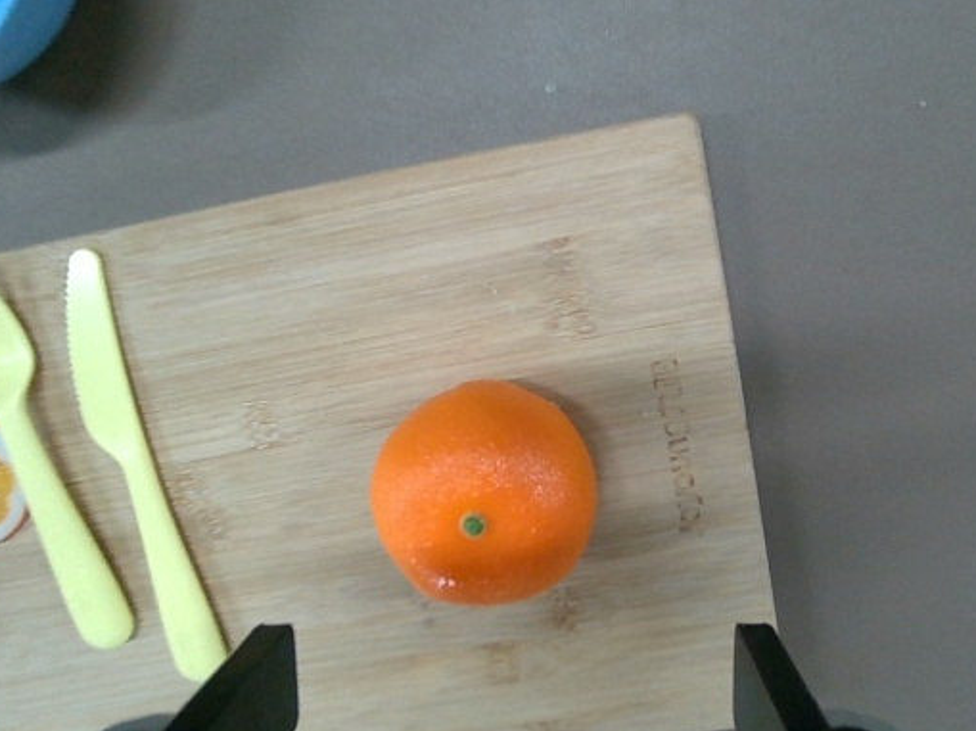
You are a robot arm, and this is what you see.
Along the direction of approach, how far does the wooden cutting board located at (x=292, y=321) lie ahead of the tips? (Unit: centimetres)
The wooden cutting board located at (x=292, y=321) is 11.6 centimetres ahead.

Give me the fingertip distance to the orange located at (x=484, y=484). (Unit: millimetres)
The gap is 68 millimetres.

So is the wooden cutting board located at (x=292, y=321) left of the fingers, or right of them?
I'm going with left.

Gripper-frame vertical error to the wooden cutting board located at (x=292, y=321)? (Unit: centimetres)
The up/down offset of the wooden cutting board located at (x=292, y=321) from the tool axis, in the end effector's frame, is 6.6 centimetres up.

